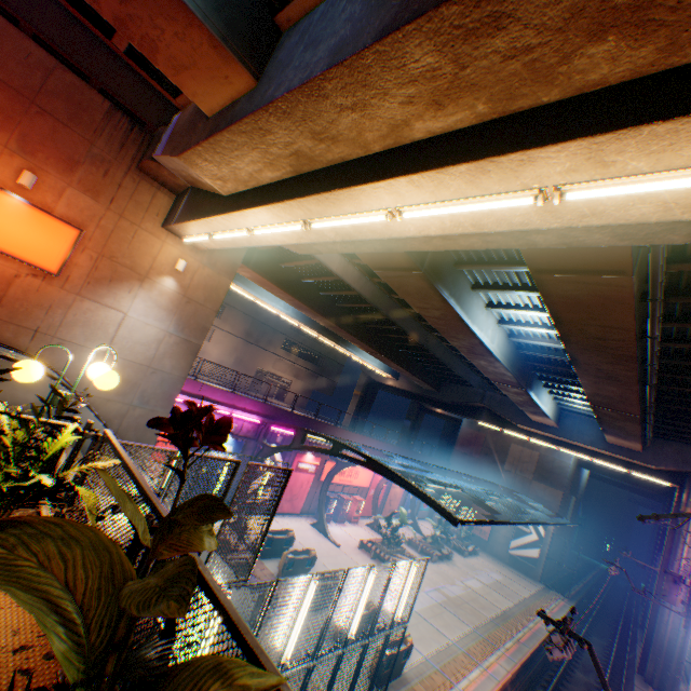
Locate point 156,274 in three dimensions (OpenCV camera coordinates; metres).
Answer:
(-6.99, -2.61, 12.74)

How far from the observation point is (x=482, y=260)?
12125 millimetres

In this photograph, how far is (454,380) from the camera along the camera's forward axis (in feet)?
116

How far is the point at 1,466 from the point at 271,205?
6.34 m

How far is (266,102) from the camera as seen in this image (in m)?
5.82

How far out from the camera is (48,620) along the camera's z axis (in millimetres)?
969

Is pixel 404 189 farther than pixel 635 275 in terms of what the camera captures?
No

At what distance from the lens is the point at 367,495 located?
104 feet

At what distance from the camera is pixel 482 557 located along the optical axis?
34469mm

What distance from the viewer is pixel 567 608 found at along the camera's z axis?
29672 mm

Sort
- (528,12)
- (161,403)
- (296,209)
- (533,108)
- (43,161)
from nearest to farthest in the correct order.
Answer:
(528,12)
(533,108)
(296,209)
(43,161)
(161,403)

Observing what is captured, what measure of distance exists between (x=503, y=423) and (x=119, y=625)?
36198mm

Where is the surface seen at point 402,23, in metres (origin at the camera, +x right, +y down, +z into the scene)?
(0.63, -3.61, 3.87)

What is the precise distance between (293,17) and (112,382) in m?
7.06

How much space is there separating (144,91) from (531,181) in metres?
13.4

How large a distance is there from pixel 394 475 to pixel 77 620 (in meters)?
15.1

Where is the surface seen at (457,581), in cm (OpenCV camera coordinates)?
(829, 1751, 2564)

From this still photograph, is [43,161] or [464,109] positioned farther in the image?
[43,161]

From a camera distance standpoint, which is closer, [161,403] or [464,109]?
[464,109]

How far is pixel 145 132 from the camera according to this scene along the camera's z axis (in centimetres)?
1179

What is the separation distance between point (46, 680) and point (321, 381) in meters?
51.5

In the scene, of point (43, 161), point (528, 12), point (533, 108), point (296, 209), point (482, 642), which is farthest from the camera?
point (482, 642)

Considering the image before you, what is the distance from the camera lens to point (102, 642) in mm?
1162
